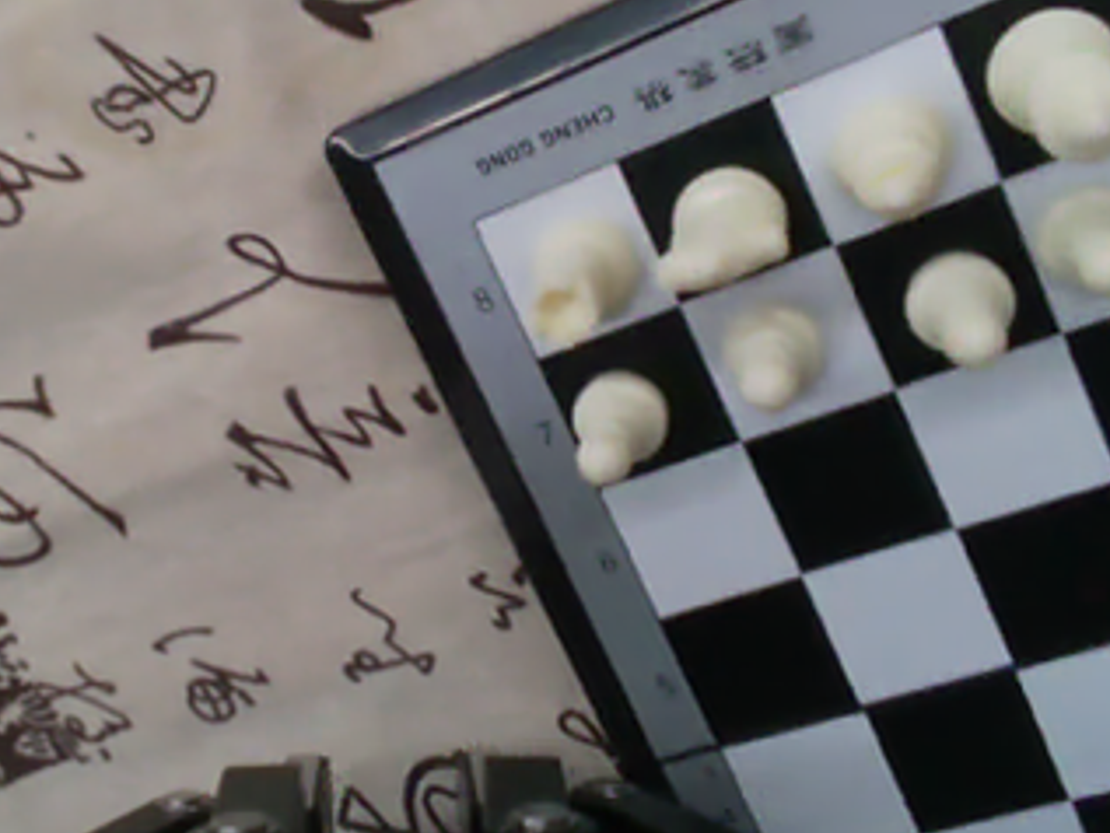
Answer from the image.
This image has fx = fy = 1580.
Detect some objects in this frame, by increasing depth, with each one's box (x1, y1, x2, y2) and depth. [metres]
- white chess piece: [830, 98, 952, 220]; 0.192 m
- white chess piece: [658, 168, 791, 294]; 0.201 m
- white chess piece: [903, 252, 1015, 368]; 0.204 m
- white chess piece: [721, 304, 826, 410]; 0.208 m
- white chess piece: [532, 217, 641, 346]; 0.211 m
- white chess piece: [571, 371, 669, 486]; 0.220 m

